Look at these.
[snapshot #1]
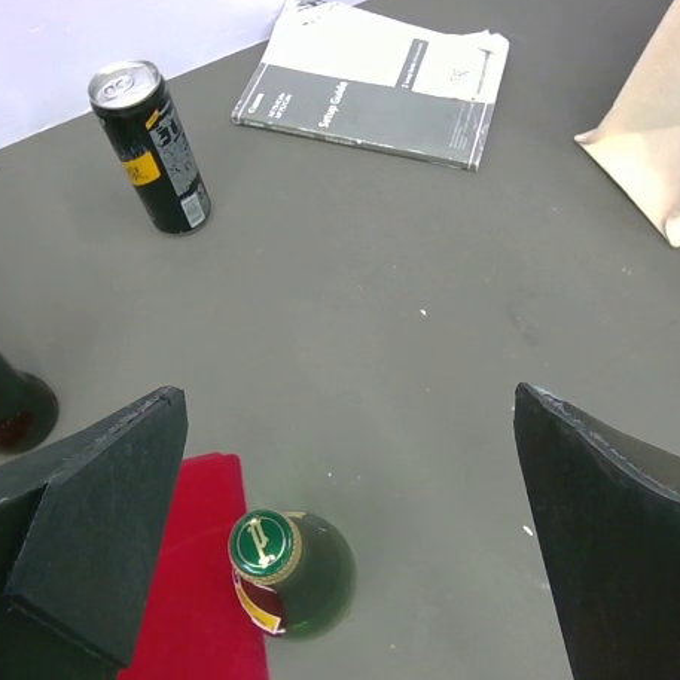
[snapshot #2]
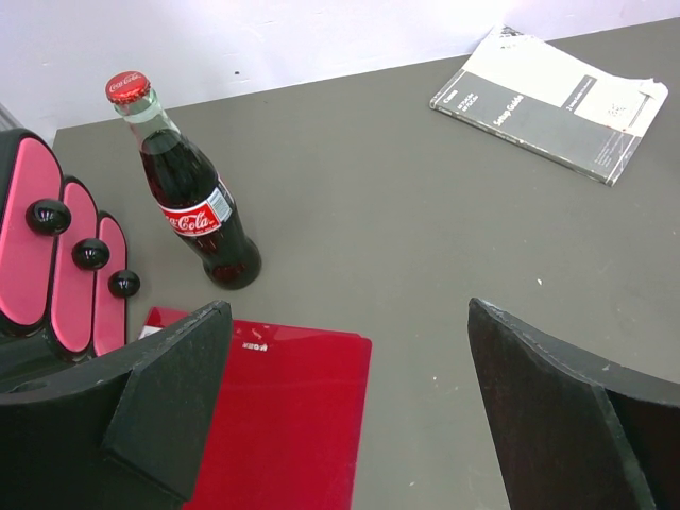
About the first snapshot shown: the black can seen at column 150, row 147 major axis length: 15 cm
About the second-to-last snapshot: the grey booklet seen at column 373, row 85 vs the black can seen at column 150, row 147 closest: the black can
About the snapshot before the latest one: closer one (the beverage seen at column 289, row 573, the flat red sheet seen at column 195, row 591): the beverage
